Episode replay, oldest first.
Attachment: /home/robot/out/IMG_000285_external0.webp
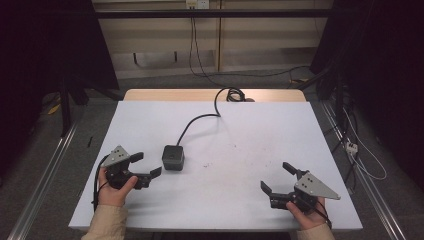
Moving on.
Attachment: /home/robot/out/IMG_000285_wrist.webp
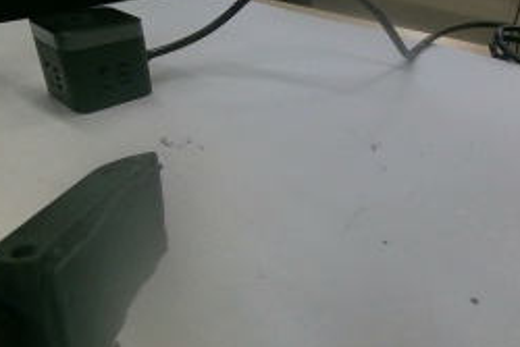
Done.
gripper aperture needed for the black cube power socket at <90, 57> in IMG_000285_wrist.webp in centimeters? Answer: approx. 7.0cm
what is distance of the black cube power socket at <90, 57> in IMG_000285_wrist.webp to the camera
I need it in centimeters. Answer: approx. 29.9cm
